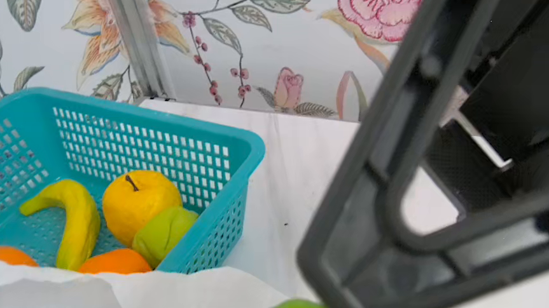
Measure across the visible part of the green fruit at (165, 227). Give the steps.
Actual size ≈ 5.3 cm
Opposite edges: (142, 255), (182, 209)
Apparent size = sqrt((182 - 142)^2 + (255 - 209)^2) = 61 px
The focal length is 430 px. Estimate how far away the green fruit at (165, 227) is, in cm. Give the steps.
Depth = focal length * actual size / apparent size = 430 * 5.3 / 61 = 37.4 cm
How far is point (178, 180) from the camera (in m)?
0.485
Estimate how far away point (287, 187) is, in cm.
52.9
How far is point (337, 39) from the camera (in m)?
0.629
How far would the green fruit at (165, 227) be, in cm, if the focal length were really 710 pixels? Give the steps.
Depth = focal length * actual size / apparent size = 710 * 5.3 / 61 = 61.7 cm
